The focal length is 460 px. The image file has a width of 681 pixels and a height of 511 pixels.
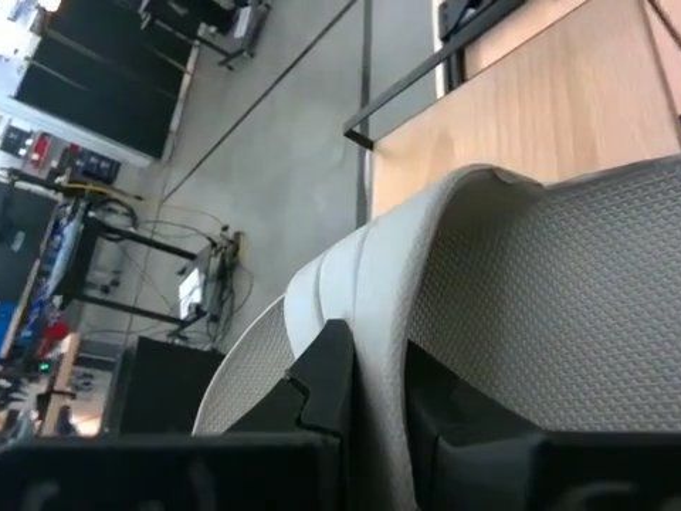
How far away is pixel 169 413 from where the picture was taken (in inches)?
88.96

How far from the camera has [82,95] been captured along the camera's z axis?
4.57 m

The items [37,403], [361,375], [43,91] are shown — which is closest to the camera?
[361,375]

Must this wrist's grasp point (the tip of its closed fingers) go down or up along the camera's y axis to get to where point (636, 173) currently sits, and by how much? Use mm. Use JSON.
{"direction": "up", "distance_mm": 41}

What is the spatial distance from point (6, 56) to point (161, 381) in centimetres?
409.5

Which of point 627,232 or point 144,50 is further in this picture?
point 144,50

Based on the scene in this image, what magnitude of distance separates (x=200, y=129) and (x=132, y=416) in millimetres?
3127

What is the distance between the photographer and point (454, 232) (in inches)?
4.98

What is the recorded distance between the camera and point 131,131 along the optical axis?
483.0 centimetres

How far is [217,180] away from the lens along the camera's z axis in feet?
11.97

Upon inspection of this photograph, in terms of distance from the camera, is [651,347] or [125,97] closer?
[651,347]

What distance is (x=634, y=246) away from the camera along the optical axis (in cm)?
11.7

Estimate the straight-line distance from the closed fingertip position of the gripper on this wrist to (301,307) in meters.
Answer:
0.02

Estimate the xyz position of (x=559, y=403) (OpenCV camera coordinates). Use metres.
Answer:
(0.053, 0.036, 0.114)

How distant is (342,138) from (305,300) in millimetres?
2335

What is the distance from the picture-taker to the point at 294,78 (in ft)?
10.16

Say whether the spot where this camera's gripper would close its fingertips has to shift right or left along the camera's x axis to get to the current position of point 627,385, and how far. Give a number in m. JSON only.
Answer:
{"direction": "right", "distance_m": 0.063}

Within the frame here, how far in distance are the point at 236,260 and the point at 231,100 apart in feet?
5.88

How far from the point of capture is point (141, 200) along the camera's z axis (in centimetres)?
502.2

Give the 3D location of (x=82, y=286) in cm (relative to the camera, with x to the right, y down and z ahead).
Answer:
(-151.1, 17.9, 259.5)

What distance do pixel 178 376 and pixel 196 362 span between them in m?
0.13

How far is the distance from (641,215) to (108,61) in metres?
5.63

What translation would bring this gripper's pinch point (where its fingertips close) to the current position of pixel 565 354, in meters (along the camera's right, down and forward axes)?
(0.052, 0.005, 0.008)

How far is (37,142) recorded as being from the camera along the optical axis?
15.276ft

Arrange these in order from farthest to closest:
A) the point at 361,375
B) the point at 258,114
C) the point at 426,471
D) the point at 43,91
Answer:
the point at 43,91 > the point at 258,114 > the point at 361,375 > the point at 426,471

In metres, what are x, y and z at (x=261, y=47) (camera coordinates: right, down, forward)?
(-0.666, -1.745, 3.825)
